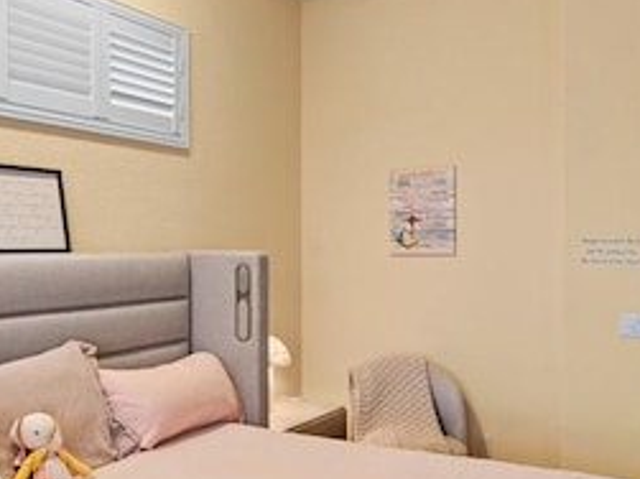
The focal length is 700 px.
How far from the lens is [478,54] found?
145 inches

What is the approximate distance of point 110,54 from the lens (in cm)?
282

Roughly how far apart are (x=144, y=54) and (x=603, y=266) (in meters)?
2.29

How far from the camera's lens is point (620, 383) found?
323 centimetres

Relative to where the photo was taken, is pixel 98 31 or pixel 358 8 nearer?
pixel 98 31

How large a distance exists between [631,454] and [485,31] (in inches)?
86.2

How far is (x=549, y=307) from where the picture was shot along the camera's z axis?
11.6ft

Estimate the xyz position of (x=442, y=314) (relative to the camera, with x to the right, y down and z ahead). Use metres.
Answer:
(0.66, 0.41, 3.80)

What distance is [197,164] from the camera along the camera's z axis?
3323mm

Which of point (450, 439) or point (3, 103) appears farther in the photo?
point (450, 439)

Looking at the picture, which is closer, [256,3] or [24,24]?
[24,24]

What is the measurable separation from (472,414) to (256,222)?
1.53m

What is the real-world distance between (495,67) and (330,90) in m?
0.96

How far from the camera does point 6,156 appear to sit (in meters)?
2.44

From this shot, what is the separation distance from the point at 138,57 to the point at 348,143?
1.44 metres

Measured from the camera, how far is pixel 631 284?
3.22m

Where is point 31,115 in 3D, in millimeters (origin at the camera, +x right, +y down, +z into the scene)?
(-1051, -449, 2505)

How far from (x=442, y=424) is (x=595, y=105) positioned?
1758 millimetres

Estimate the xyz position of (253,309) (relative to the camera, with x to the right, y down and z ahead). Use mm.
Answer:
(-291, 303, 2994)

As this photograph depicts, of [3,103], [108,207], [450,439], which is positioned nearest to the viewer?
[3,103]

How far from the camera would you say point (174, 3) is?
125 inches

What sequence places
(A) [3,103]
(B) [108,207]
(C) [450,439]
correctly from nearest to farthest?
1. (A) [3,103]
2. (B) [108,207]
3. (C) [450,439]

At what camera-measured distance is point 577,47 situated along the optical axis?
331 centimetres
